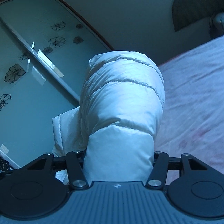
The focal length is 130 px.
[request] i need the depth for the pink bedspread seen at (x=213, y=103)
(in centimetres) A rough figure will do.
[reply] 19 cm
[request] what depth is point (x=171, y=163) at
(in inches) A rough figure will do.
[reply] 3 in
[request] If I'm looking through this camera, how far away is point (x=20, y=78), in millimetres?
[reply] 799 mm
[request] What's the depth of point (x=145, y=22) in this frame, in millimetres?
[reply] 1054 mm
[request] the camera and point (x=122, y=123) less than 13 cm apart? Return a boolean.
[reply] true
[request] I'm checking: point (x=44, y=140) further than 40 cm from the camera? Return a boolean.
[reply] true
